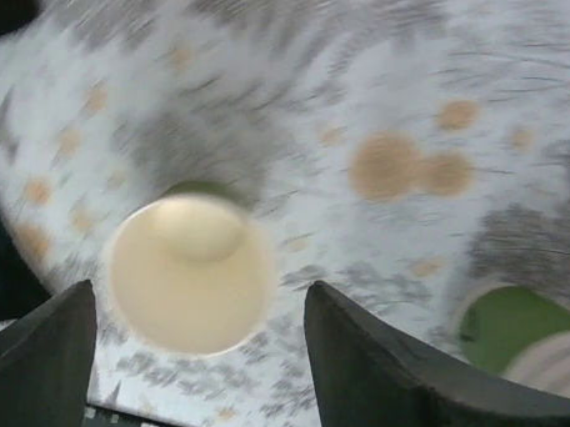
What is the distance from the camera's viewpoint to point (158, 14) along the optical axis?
33.6cm

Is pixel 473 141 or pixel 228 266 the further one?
pixel 473 141

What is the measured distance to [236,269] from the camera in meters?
0.28

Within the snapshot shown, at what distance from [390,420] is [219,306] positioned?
0.686 feet

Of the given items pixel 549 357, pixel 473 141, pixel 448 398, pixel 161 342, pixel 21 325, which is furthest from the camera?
pixel 473 141

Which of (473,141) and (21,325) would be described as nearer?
(21,325)

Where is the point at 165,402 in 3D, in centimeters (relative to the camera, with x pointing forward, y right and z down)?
(40.8, -9.3, 14.8)

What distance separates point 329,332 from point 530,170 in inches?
12.15

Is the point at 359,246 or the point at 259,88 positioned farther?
the point at 359,246

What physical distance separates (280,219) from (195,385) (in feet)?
0.48

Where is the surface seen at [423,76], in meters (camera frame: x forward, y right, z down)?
(0.362, 0.086, -0.087)

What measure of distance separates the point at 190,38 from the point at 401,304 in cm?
23.5

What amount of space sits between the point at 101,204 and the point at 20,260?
2.72 inches

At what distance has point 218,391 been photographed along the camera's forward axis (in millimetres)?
409

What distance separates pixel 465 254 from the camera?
0.40m

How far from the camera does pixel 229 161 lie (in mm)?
364

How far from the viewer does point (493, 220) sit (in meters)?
0.39

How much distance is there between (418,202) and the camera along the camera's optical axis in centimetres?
38.3

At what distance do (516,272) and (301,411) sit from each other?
0.607 ft

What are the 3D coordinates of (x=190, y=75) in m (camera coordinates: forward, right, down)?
(0.347, -0.062, -0.089)

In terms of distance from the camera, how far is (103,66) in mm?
340

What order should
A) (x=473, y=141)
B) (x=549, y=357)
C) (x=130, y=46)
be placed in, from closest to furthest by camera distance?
(x=549, y=357), (x=130, y=46), (x=473, y=141)

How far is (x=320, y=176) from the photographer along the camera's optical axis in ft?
1.22
